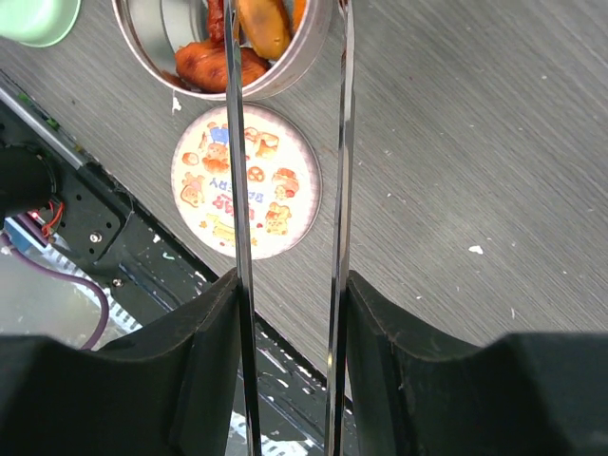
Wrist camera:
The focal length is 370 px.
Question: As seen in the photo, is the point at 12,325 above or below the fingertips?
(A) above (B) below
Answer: (B)

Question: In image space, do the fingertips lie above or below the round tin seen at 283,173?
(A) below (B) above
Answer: (A)

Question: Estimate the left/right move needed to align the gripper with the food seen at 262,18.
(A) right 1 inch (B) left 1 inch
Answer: (B)

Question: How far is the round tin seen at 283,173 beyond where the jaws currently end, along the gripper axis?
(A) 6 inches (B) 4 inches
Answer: (A)

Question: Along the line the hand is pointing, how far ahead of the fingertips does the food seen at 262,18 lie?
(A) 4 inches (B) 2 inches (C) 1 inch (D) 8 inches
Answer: (D)

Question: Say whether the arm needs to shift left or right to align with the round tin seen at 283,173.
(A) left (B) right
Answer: (A)

